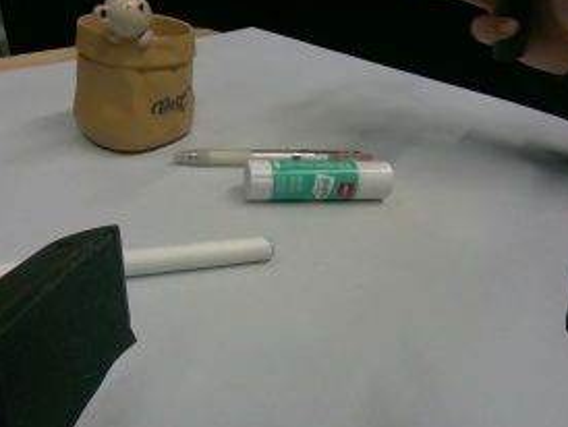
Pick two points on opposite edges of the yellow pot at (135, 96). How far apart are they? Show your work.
Actual size ~ 7.4 cm
Opposite edges: (77, 82), (191, 82)
Size in the image = 191 - 77 = 114 px
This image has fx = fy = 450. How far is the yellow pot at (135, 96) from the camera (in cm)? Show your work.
Distance from the camera = focal length * actual size / size in the image = 450 * 7.4 / 114 = 29.2 cm
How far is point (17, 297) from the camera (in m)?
0.062
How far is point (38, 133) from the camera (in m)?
0.321
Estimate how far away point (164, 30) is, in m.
0.332
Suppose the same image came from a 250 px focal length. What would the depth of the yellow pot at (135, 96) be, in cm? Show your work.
Distance from the camera = focal length * actual size / size in the image = 250 * 7.4 / 114 = 16.2 cm
